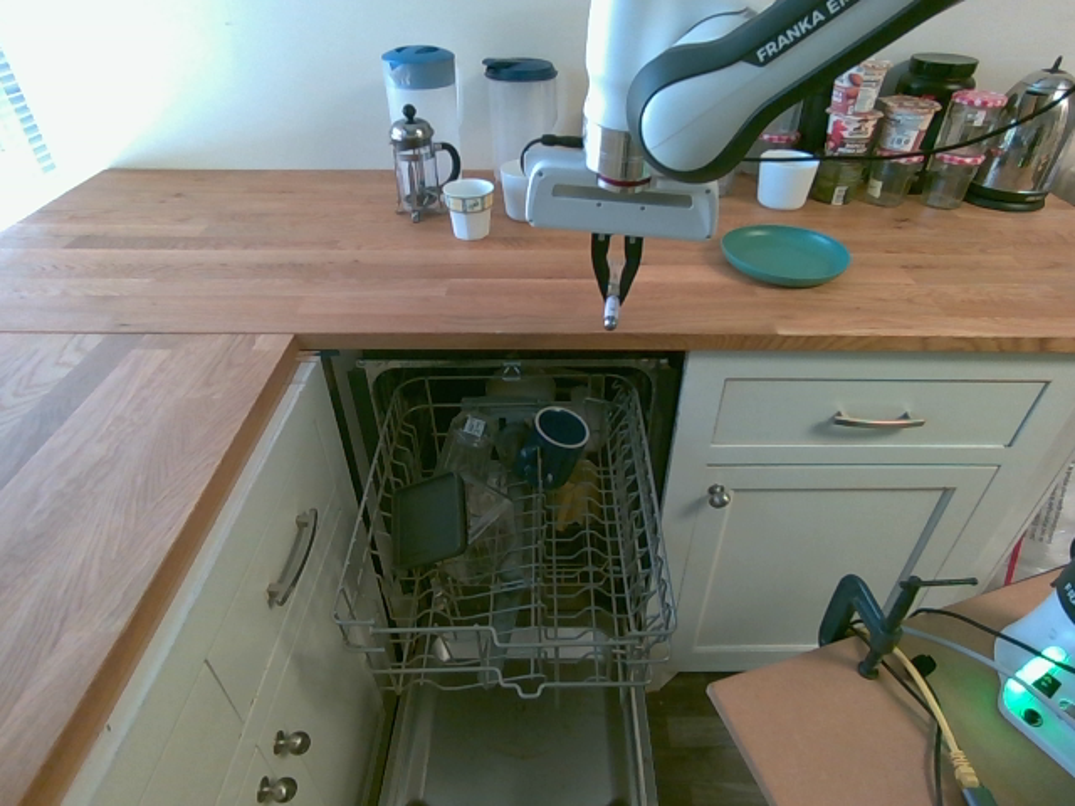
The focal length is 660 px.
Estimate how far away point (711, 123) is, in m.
0.467
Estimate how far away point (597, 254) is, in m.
0.732
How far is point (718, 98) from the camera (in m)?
0.457
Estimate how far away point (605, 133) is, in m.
0.602
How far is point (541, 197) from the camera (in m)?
0.685
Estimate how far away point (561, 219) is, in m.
0.699
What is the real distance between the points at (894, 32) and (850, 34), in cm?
2.4
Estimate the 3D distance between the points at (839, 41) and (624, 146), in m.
0.218
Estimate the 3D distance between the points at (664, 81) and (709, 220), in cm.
21.9
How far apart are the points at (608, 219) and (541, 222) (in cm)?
7.2
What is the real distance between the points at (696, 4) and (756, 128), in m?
0.137
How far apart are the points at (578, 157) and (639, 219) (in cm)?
8.7
